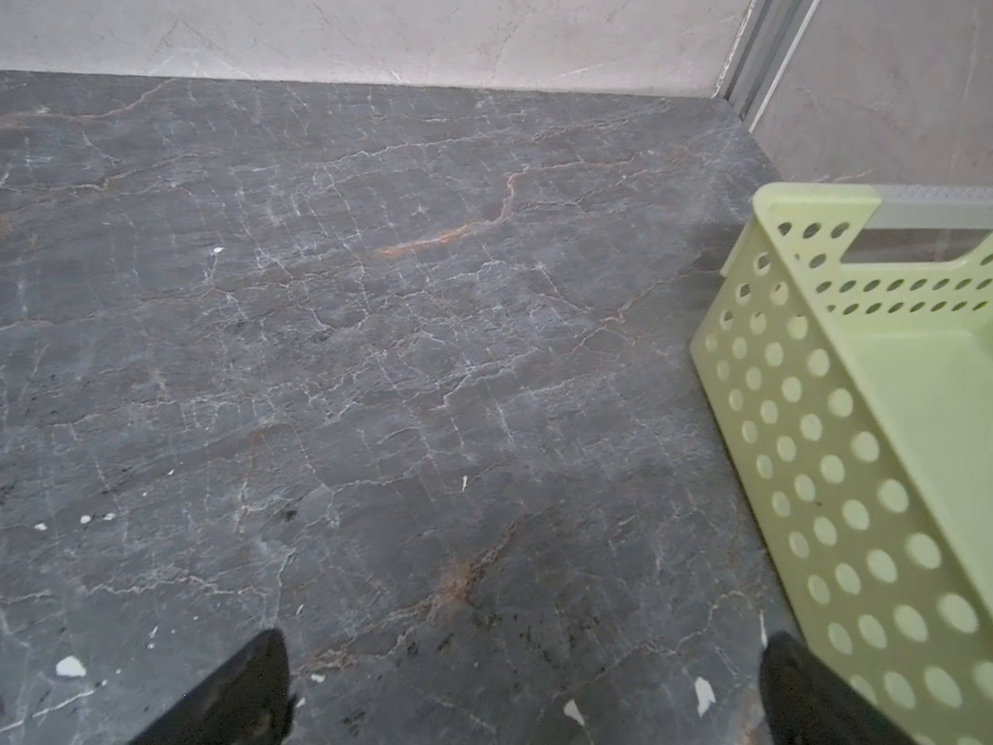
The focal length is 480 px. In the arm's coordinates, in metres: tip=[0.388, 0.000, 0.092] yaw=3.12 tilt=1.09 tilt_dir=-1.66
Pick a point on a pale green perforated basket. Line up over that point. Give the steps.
Pale green perforated basket: pixel (977, 419)
Going straight down, the gripper lands at: (490, 690)
Offset right in the picture ≈ 0.253 m
Offset up in the picture ≈ 0.114 m
Picture right, in the arm's axes = (cos(yaw), sin(yaw)) = (cos(3.12), sin(3.12)) = (-1.000, 0.022)
Picture up, in the arm's axes = (-sin(yaw), cos(yaw)) = (-0.022, -1.000)
Move = offset right × picture right + offset up × picture up = 0.253 × (-1.000, 0.022) + 0.114 × (-0.022, -1.000) = (-0.256, -0.108) m
New position = tip + move = (0.388, 0.000) + (-0.256, -0.108) = (0.132, -0.108) m
Distance to move = √((-0.256)² + (-0.108)²) = 0.278 m
Already lined up (within 0.02 m)? 0.278 ≥ 0.02, so no
